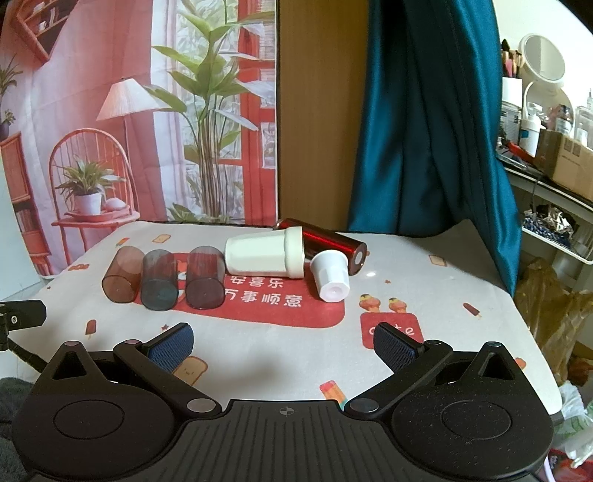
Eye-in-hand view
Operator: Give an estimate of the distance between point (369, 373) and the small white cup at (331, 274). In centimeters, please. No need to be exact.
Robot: 16
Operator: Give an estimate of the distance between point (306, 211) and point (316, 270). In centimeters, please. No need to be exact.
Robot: 39
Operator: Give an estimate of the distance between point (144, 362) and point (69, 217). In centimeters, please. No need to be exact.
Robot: 113
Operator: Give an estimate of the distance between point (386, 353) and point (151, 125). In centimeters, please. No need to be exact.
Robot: 89
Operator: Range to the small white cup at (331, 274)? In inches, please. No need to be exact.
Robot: 16
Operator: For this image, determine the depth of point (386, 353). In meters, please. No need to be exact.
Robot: 0.11
